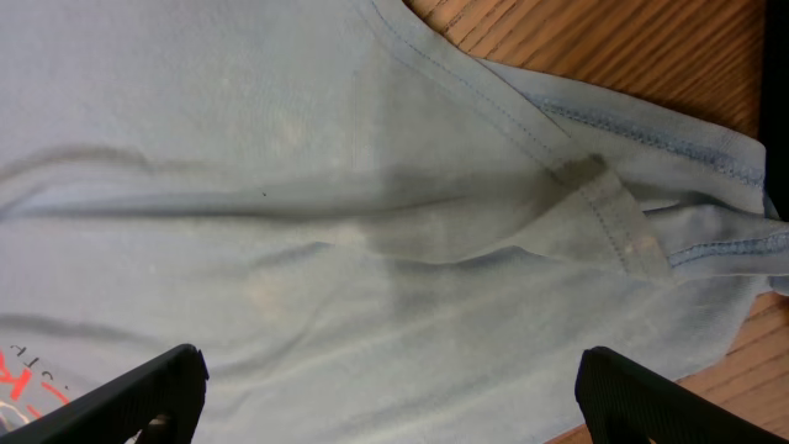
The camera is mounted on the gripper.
Query: Does the TCP fall short of the grey cloth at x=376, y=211 after 5 cm along its heading?
[A] Yes [B] No
Result: [A] Yes
Query: State the lateral offset of the grey cloth with respect to the gripper tips.
Result: Left 0.8 cm.
